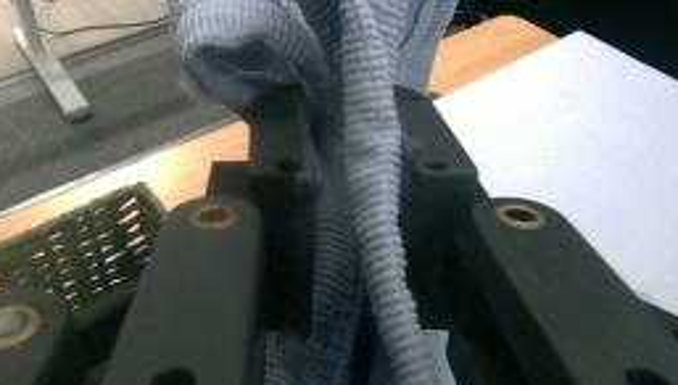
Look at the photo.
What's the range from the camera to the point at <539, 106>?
23.9 inches, roughly.
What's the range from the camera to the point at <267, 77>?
4.3 inches, roughly.
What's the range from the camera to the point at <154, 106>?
62.2 inches, roughly.
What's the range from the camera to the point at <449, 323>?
3.6 inches, roughly.
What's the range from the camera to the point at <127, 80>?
65.0 inches, roughly.
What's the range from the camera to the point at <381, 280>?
3.4 inches, roughly.
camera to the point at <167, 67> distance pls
Around 67.6 inches.
